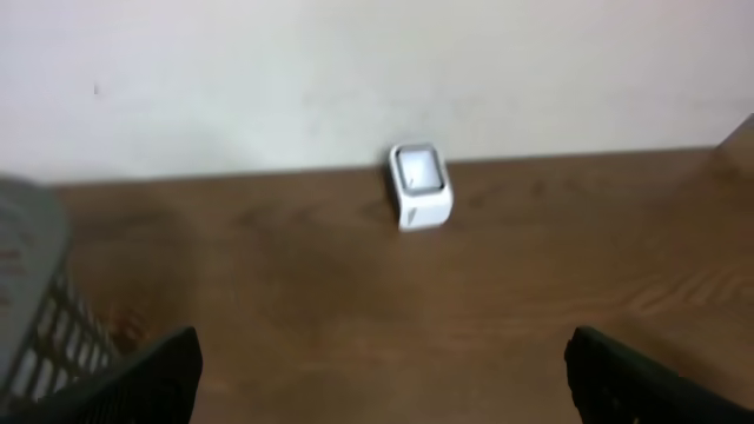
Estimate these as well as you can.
Operator: Tell me how far into the scene the grey basket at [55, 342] sits, measured from the camera. Give it in cm. Reply in plain English.
Robot: Estimated at 26.3 centimeters.
Operator: Sideways move to line up with the grey basket, please. Give it in cm. Reply in plain English.
Robot: About 22.5 centimeters left, I think.
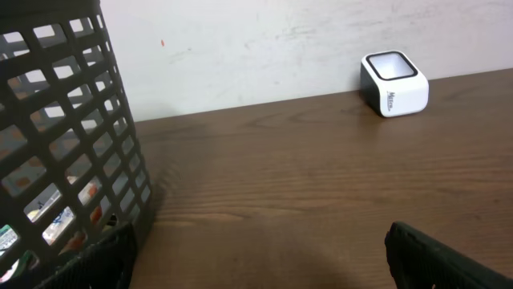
Operator: Tell me how far into the scene the grey basket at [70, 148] sits, measured from the camera. Give it in cm. Reply in plain English.
Robot: Estimated at 19.8 centimeters.
Operator: Sideways move to line up with the grey basket, please. Give it in cm. Reply in plain English.
Robot: About 14.4 centimeters left, I think.
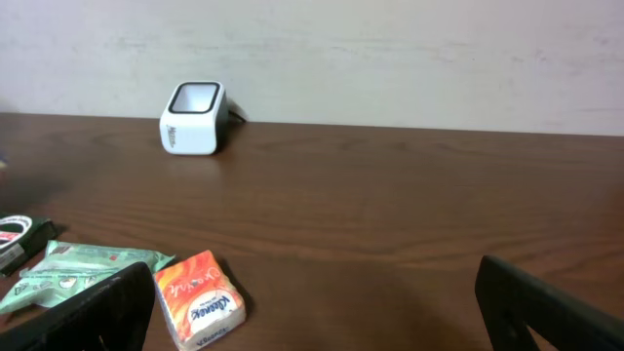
Operator: Tell me how far into the scene the orange packet sits, measured from the camera. Give it in cm. Reply in plain English.
Robot: Estimated at 23.8 centimeters.
Operator: Sideways move to line up with the orange packet, please. Give it in cm. Reply in plain English.
Robot: About 8.1 centimeters left, I think.
